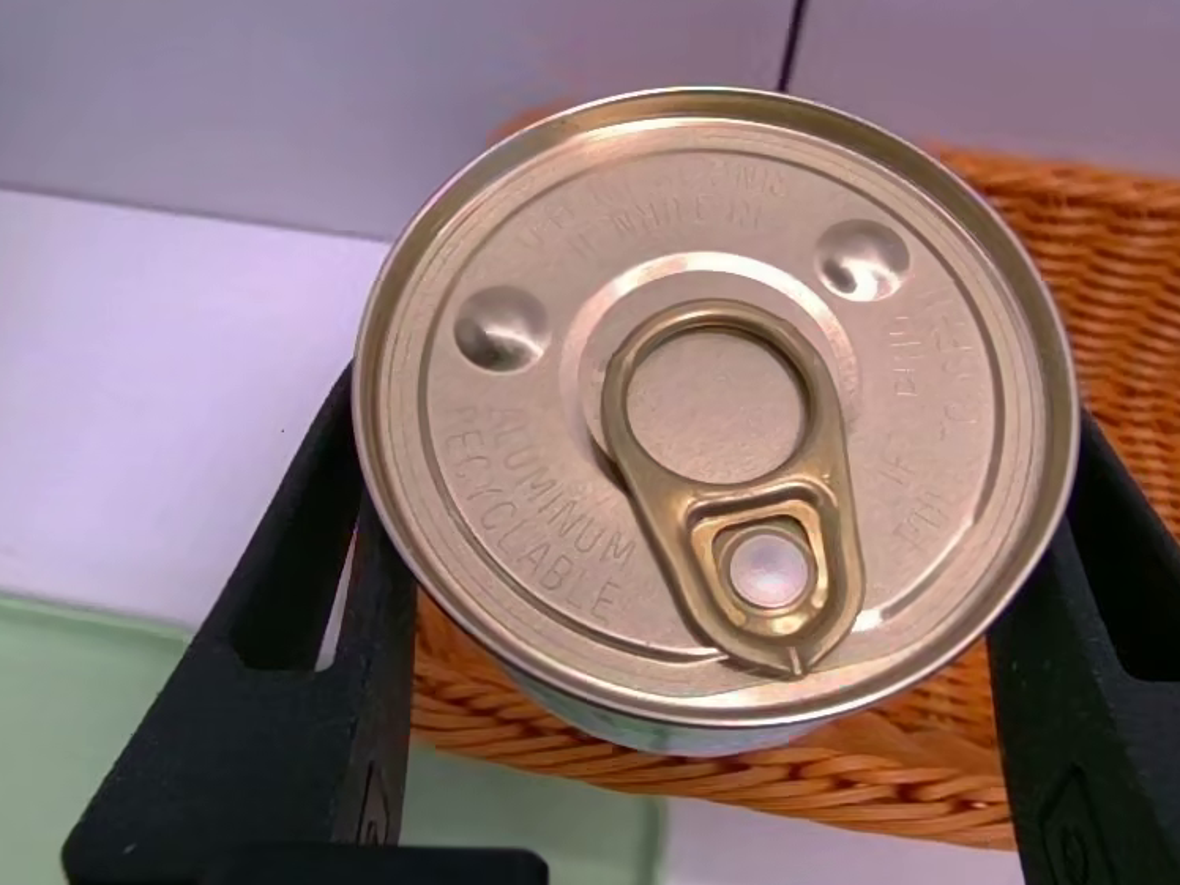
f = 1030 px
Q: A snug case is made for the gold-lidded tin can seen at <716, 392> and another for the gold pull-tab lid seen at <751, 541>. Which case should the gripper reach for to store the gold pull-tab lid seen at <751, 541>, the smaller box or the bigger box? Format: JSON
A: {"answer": "the smaller box"}
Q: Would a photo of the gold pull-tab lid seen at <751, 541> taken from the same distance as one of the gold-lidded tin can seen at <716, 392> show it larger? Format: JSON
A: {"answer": "no"}
